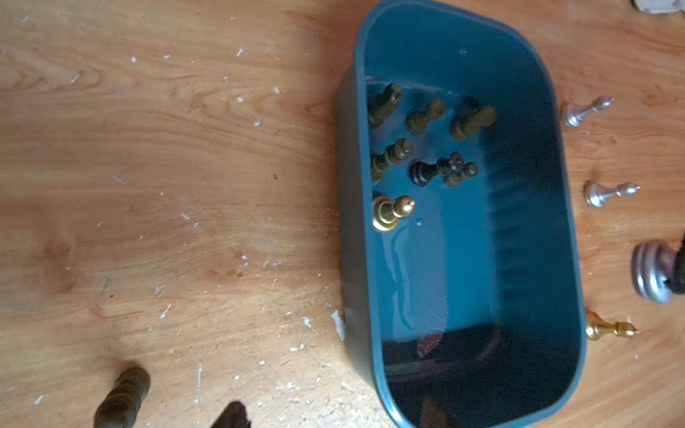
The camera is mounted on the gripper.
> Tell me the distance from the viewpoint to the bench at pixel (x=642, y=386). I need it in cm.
Close to 35.1 centimeters.
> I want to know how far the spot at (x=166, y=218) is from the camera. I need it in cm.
Roughly 18.9 centimeters.
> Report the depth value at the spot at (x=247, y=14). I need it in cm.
It's roughly 23.1 centimeters from the lens.
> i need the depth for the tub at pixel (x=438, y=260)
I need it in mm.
It's 262 millimeters away.
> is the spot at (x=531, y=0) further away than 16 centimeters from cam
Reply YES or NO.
YES
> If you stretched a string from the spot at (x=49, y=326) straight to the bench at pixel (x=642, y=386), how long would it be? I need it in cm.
They're about 52.0 centimeters apart.
